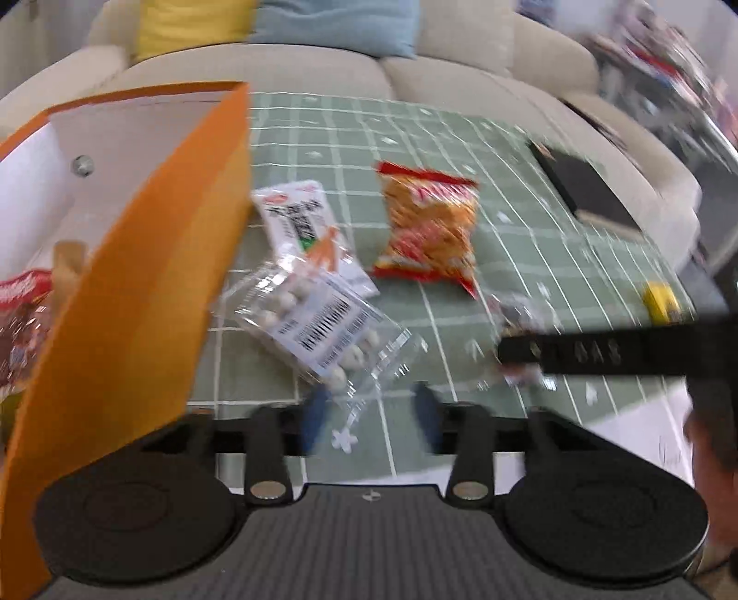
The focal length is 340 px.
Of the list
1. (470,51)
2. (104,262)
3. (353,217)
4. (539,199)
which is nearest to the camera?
(104,262)

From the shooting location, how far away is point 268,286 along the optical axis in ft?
0.669

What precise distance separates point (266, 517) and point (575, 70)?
1.544m

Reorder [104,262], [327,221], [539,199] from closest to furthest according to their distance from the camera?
[104,262] → [327,221] → [539,199]

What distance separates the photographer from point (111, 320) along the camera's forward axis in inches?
3.56

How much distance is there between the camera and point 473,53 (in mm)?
779

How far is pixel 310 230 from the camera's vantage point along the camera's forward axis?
0.827 feet

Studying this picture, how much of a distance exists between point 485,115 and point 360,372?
556 mm

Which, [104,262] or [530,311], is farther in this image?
[530,311]

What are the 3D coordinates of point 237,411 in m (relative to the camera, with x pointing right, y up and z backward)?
(-0.073, -0.056, -0.173)

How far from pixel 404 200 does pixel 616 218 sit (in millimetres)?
361

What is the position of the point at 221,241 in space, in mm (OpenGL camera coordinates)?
(-94, 42, -200)

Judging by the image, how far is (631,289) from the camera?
0.313m

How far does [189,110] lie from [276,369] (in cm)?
19.1

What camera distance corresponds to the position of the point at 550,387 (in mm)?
217

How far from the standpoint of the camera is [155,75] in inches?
19.17

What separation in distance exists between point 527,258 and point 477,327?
11.0 centimetres

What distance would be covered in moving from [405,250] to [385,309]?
0.140ft

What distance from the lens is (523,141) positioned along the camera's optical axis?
49.6 centimetres

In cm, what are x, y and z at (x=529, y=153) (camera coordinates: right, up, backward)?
(25.1, 24.5, -46.5)

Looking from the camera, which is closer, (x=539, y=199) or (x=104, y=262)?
(x=104, y=262)

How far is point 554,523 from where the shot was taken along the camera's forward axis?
42 millimetres
